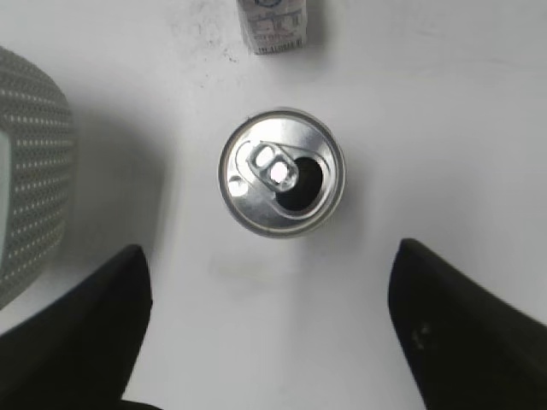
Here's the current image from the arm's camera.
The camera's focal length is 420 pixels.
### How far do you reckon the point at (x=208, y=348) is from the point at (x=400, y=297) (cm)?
approx. 23.5 centimeters

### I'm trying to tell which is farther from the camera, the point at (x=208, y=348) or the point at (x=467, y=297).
the point at (x=208, y=348)

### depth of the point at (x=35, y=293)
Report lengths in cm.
approx. 31.7 centimeters

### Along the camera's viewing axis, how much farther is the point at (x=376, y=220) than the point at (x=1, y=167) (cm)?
approx. 11.4 centimeters

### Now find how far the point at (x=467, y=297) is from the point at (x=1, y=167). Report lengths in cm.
approx. 19.4 centimeters

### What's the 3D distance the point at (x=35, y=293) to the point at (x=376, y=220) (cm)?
approx. 25.9 centimeters

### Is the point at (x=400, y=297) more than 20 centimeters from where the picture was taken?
no

